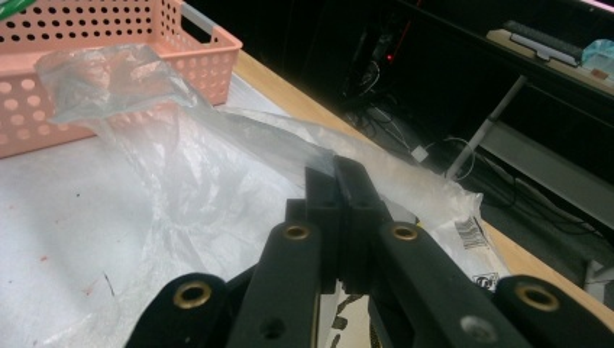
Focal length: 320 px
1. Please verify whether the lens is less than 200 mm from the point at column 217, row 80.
No.
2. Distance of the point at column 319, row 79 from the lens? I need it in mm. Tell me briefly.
1566 mm.
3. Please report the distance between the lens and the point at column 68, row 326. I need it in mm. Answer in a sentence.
I'd say 201 mm.
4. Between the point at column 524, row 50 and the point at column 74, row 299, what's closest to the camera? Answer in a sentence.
Pretty sure it's the point at column 74, row 299.
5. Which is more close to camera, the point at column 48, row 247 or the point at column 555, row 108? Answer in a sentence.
The point at column 48, row 247 is the nearer one.
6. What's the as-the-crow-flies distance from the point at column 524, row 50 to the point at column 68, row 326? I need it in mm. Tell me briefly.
Roughly 1175 mm in a straight line.
